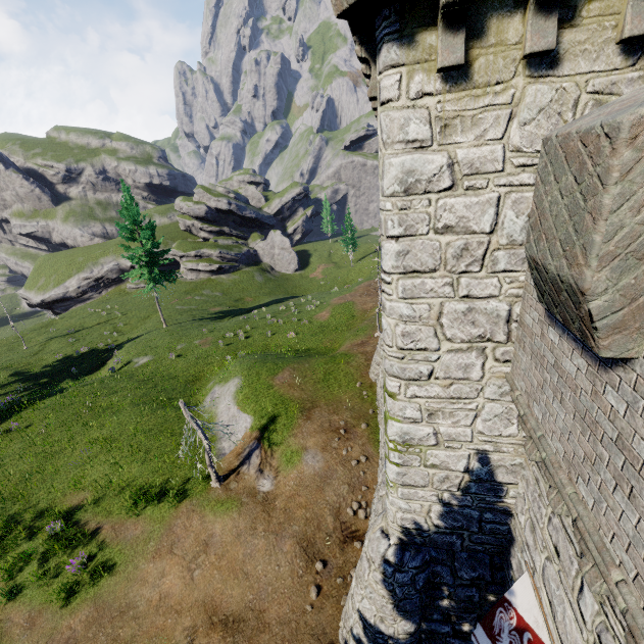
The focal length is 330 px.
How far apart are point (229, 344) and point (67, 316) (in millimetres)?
33295

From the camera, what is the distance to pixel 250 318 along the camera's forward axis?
118 ft

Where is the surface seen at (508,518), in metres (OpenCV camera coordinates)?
(4.11, 4.34, 7.19)

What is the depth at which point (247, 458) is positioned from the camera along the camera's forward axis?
49.8ft

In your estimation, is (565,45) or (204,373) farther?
(204,373)

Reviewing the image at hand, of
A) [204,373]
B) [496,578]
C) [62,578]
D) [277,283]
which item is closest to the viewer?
[496,578]

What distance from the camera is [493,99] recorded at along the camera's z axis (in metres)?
4.27

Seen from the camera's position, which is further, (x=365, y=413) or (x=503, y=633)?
(x=365, y=413)

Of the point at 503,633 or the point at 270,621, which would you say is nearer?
the point at 503,633

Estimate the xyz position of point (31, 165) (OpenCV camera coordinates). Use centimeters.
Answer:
(-6042, -3244, 6783)

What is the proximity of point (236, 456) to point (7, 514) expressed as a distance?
10.8 m

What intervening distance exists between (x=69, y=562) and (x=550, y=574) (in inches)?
656

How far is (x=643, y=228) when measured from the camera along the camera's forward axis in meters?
2.31

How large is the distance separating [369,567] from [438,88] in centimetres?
1025

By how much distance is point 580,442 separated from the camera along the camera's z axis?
3.57 metres

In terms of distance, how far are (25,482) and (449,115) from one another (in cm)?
2331

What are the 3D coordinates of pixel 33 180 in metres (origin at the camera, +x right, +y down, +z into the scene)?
(-57.95, -28.47, 65.52)

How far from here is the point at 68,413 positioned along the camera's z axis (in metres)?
21.1

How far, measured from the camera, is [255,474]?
1435 centimetres

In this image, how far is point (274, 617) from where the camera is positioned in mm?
10237

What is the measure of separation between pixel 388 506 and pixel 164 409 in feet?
55.7

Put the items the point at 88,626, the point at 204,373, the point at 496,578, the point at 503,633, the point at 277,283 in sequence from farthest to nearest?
the point at 277,283
the point at 204,373
the point at 88,626
the point at 496,578
the point at 503,633

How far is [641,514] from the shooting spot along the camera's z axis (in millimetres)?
2679
